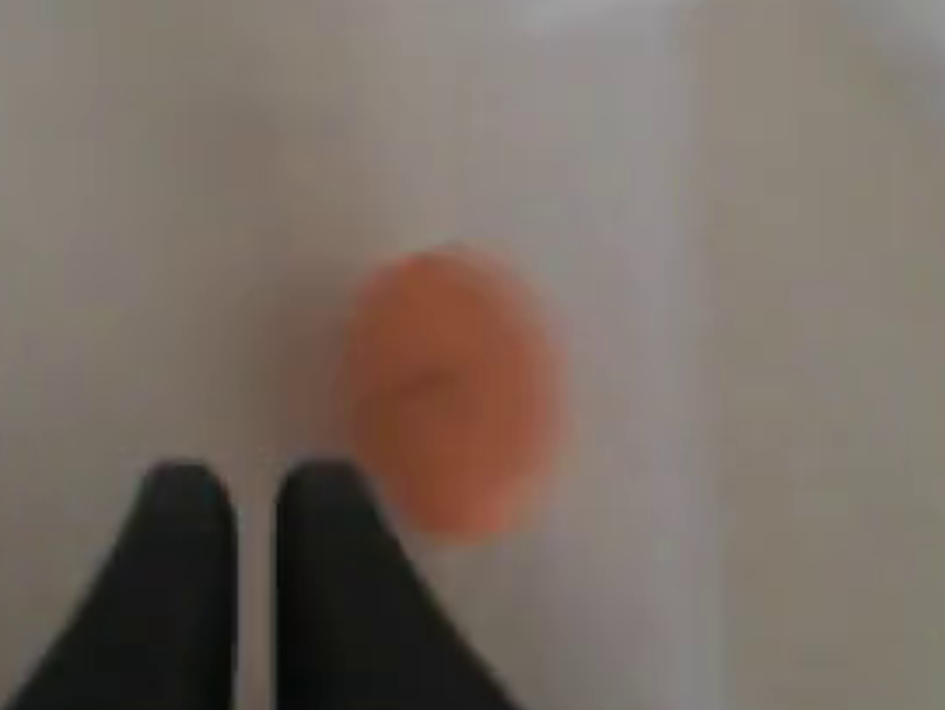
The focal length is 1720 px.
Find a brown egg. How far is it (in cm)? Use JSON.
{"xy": [446, 355], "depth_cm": 31.8}
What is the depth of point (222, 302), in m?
0.344
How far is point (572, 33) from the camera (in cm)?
40.0
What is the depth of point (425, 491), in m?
0.330
